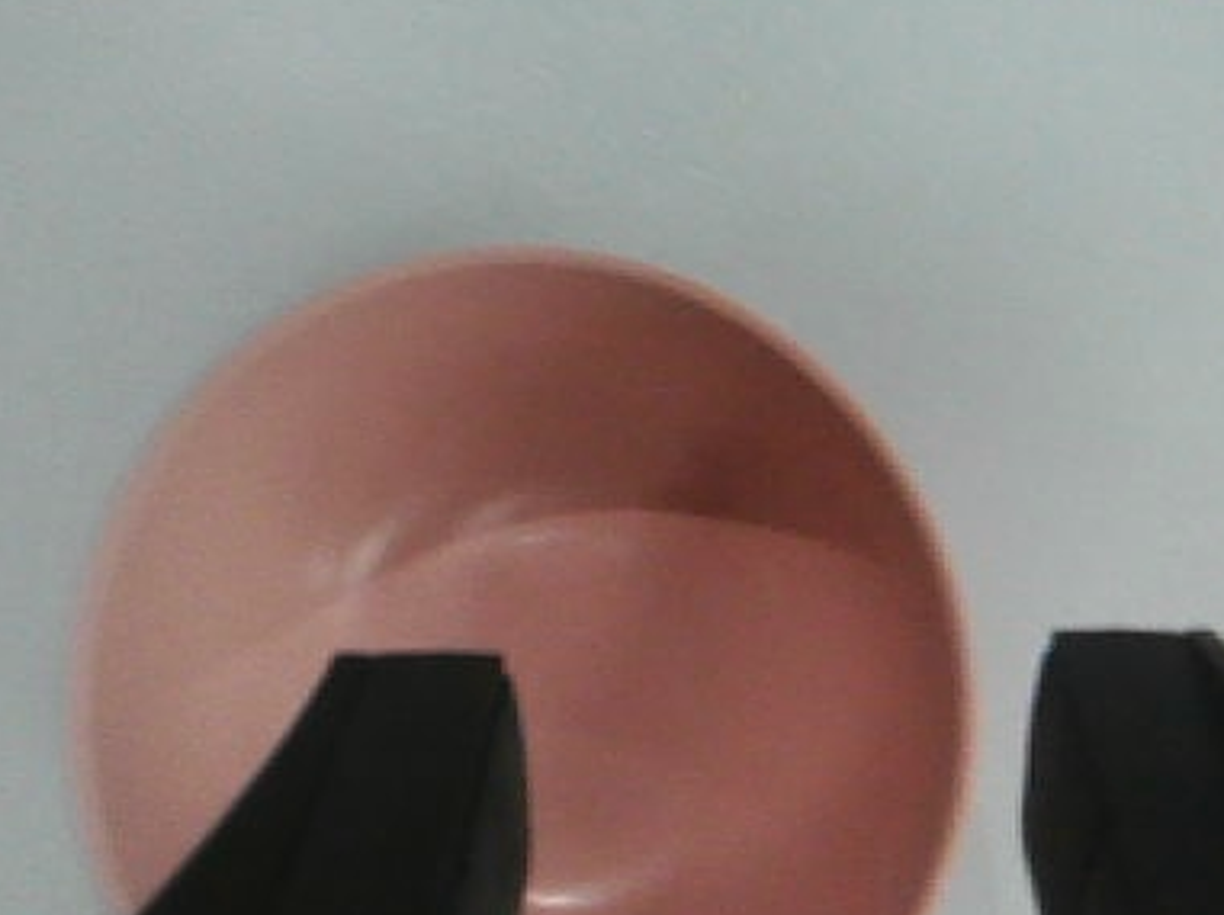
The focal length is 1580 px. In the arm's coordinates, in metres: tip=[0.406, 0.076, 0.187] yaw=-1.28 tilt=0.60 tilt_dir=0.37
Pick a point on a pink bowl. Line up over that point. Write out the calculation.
Pink bowl: pixel (547, 460)
Spot straight below the gripper: (821, 733)
Gap right in the image ≈ -0.043 m
Gap up in the image ≈ 0.044 m
Image right, in the arm's axes = (cos(yaw), sin(yaw)) = (cos(-1.28), sin(-1.28)) = (0.287, -0.958)
Image up, in the arm's axes = (-sin(yaw), cos(yaw)) = (0.958, 0.287)
Move = gap right · image right + gap up · image up = -0.043 · (0.287, -0.958) + 0.044 · (0.958, 0.287) = (0.030, 0.054) m
New position = tip + move = (0.406, 0.076) + (0.030, 0.054) = (0.436, 0.130) m
Distance to move = √(0.030² + 0.054²) = 0.062 m
Lined up already (within 0.02 m)? 0.062 ≥ 0.02, so no
